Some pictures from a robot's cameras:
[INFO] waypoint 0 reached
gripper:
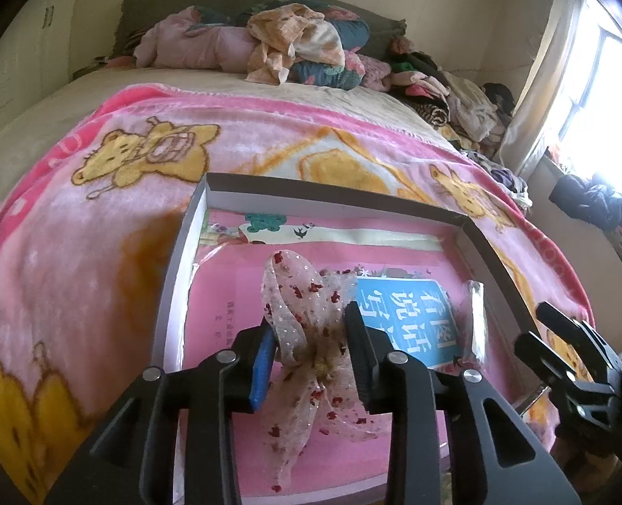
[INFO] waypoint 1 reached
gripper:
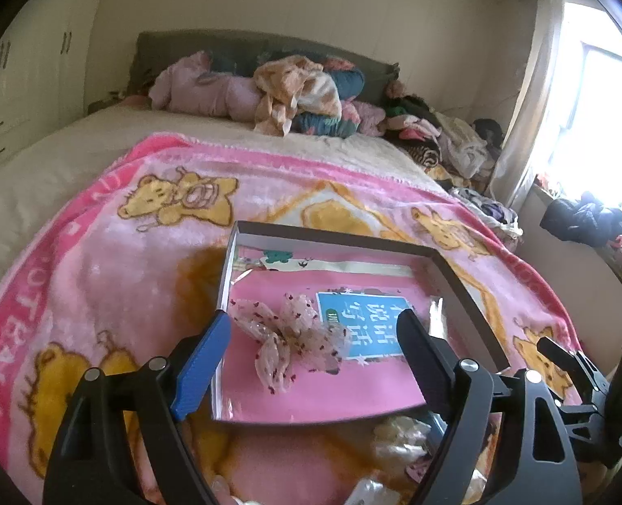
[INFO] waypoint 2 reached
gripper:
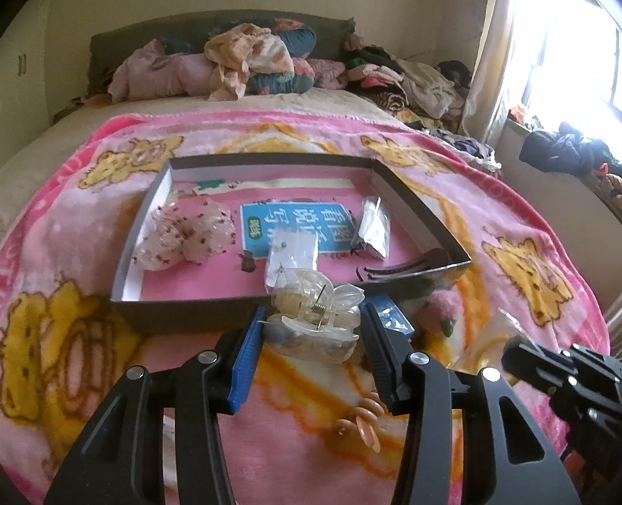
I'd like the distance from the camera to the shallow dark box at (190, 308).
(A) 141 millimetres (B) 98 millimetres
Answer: A
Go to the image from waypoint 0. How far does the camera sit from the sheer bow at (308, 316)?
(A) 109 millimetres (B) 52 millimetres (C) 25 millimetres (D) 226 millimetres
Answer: A
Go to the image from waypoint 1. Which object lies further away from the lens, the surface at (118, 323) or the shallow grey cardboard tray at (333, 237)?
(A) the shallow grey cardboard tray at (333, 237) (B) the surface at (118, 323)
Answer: A
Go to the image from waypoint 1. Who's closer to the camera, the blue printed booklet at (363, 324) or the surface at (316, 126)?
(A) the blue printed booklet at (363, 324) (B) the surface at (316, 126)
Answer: A
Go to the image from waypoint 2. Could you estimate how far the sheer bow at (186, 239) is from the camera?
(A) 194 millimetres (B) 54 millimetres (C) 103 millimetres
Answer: A
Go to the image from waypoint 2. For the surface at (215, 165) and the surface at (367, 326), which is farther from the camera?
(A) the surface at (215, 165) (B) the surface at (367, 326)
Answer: A
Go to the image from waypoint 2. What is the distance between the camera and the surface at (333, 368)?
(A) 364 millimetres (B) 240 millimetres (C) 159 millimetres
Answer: C
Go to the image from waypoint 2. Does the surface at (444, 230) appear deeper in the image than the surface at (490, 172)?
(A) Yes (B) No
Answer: B
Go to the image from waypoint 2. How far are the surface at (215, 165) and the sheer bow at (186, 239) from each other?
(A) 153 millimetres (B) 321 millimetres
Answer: A
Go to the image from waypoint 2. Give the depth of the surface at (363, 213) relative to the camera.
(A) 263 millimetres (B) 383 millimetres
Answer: A
